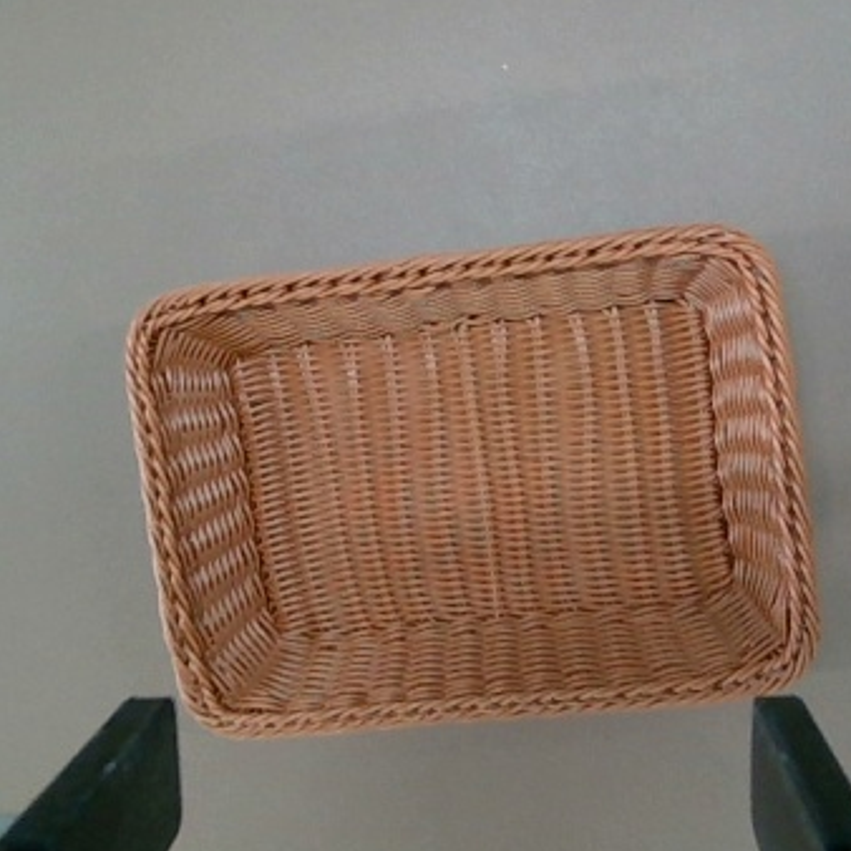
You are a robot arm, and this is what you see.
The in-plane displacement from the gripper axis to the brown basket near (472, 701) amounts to 0.019 meters left and 0.145 meters down.
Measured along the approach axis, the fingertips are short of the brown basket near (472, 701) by 0.321 meters.
